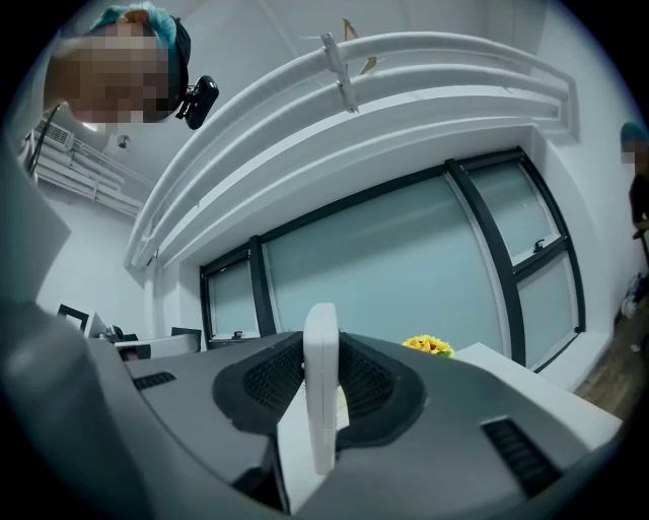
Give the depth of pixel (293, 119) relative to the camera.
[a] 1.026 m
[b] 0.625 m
[b] 0.625 m
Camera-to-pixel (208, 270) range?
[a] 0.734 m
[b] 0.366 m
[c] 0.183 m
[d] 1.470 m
[d] 1.470 m
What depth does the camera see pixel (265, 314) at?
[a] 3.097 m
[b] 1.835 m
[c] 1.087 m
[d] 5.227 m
[c] 1.087 m
